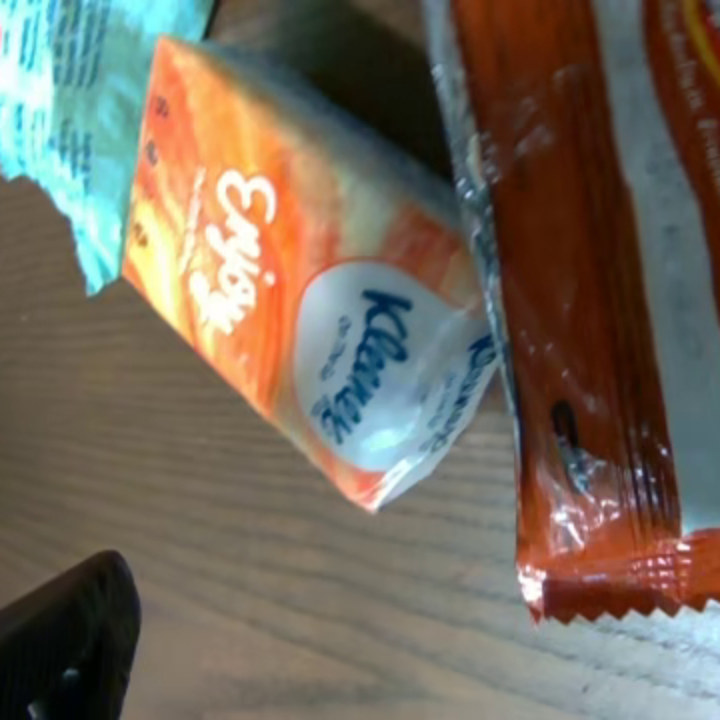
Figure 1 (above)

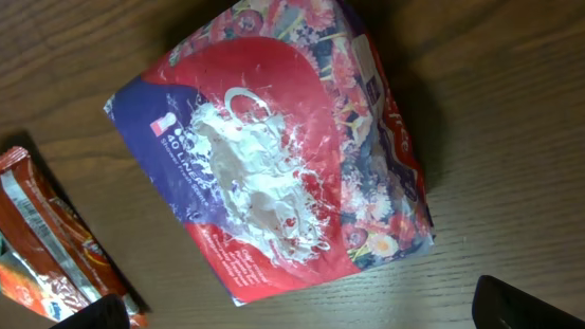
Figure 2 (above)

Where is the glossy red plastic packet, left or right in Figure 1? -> right
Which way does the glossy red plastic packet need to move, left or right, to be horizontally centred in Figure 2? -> right
